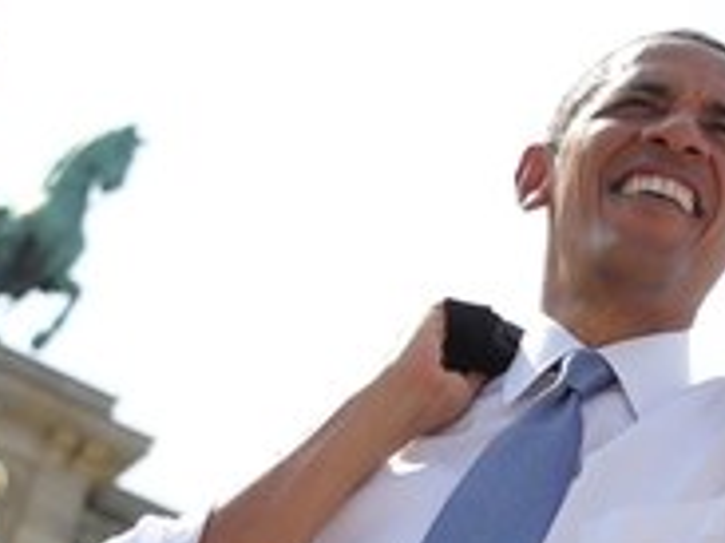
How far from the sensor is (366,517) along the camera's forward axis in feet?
8.75

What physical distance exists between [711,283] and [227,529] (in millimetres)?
401

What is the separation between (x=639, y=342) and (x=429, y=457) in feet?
0.58

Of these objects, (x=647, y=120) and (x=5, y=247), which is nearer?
(x=647, y=120)

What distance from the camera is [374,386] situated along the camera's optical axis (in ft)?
8.78

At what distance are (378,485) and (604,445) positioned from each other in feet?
0.67

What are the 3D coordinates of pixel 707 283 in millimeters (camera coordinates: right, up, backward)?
(255, -9, -2712)

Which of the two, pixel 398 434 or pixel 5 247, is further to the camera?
pixel 5 247

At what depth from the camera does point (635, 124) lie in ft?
8.92

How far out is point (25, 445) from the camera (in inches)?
724

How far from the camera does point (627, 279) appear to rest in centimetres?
270

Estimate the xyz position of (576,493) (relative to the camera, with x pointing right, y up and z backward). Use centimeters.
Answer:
(15, -15, -251)

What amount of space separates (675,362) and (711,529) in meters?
0.28

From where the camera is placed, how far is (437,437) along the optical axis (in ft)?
8.93

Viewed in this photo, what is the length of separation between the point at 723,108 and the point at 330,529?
426mm

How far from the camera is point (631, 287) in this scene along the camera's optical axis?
2699mm

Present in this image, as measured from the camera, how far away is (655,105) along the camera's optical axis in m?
2.74

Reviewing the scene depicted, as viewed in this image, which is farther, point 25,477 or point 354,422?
point 25,477

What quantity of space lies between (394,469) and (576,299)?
0.62 ft

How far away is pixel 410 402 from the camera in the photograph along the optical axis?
2673 millimetres

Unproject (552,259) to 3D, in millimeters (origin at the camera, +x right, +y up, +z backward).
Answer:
(145, 9, -2798)
